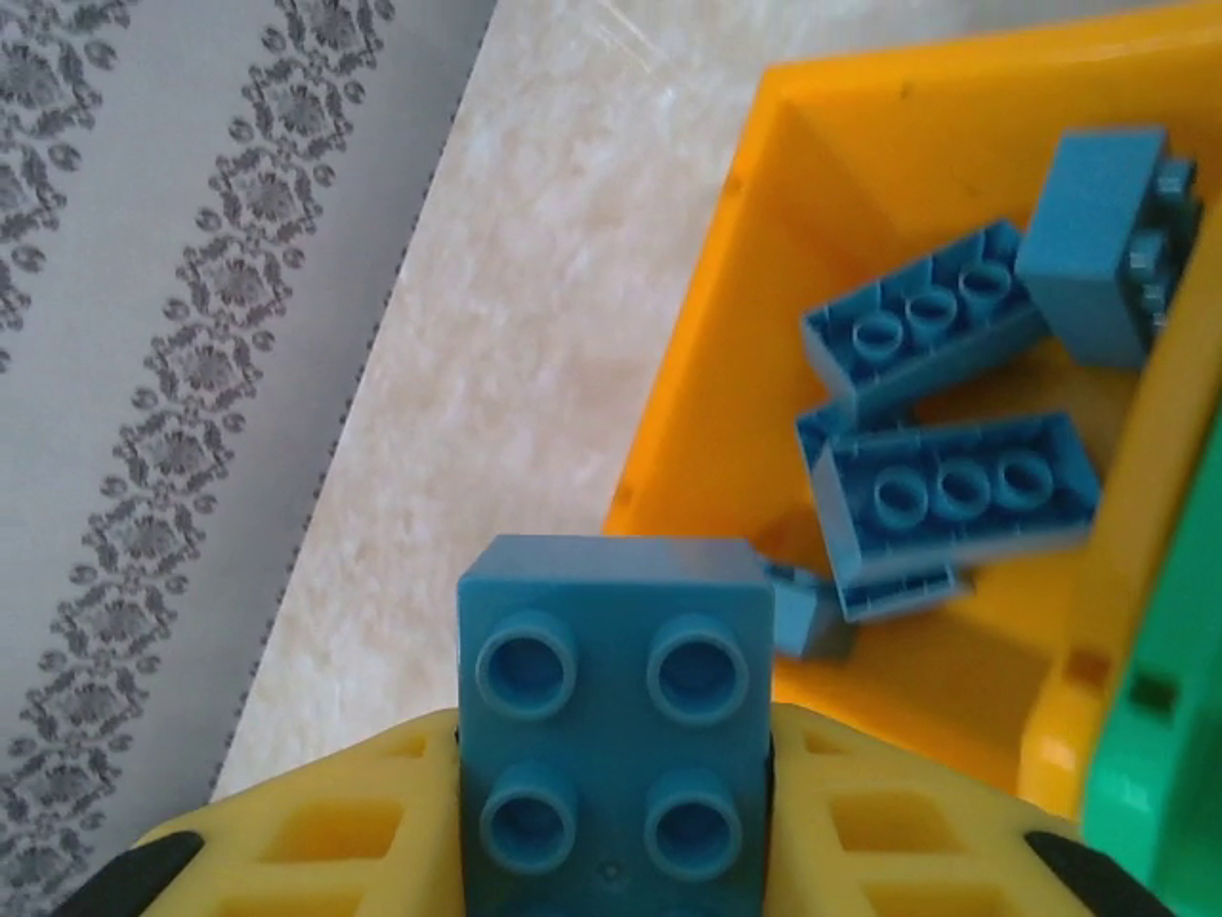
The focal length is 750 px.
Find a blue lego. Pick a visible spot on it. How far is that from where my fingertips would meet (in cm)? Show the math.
Where the fingertips would meet: at (616, 750), depth ≈ 9.3 cm
Blue lego: at (1104, 249), depth ≈ 15.1 cm
Forward = object depth − fingertip depth = 15.1 − 9.3 = 5.8 cm
Right of the fingertips ≈ 10.0 cm
Down from the fingertips ≈ -7.9 cm
Distance = √(forward² + right² + down²) = √(5.8² + 10.0² + (-7.9)²) = 14.0 cm
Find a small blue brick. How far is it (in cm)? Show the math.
Location: (812, 629)
Opposite edges: (804, 569), (818, 658)
Size in pixels = √((818 − 804)² + (658 − 569)²) = 90 px
Physical size ≈ 2.5 cm
Distance from the camera = focal length × physical size ÷ size in pixels = 750 × 2.5 ÷ 90 = 20.8 cm
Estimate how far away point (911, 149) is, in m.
0.20
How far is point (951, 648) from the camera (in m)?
0.21
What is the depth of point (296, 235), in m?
0.51
